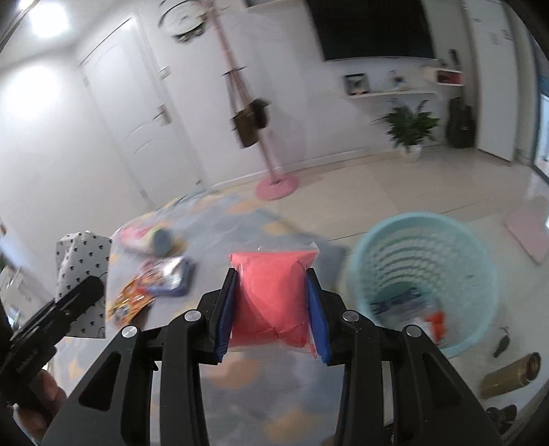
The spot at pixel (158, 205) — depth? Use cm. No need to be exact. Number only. 222
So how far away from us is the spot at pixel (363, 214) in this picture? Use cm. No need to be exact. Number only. 127
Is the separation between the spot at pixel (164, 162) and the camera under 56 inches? nope
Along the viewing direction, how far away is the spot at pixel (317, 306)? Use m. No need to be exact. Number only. 0.09
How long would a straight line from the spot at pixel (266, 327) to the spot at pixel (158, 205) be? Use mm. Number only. 2512
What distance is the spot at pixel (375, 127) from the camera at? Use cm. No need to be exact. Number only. 158
